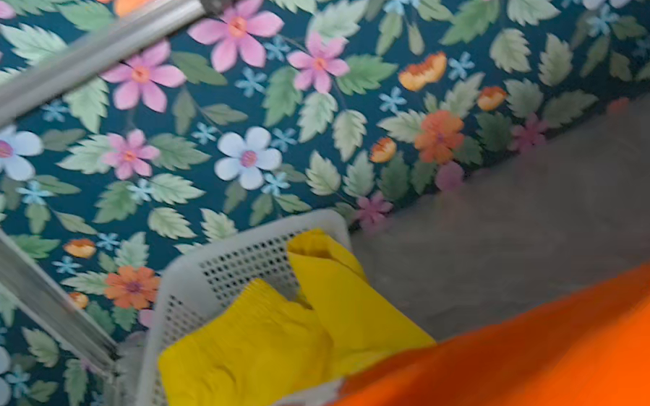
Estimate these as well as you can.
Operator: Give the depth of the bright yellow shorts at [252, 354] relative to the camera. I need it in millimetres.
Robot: Around 569 millimetres
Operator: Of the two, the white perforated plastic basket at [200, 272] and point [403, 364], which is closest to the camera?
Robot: Point [403, 364]
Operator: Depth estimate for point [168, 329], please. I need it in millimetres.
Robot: Around 604 millimetres
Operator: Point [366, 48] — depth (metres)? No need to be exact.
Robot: Around 0.60 metres
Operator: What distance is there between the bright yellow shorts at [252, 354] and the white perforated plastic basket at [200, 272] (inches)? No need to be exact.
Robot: Around 6 inches
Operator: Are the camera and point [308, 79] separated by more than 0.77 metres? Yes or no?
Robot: No
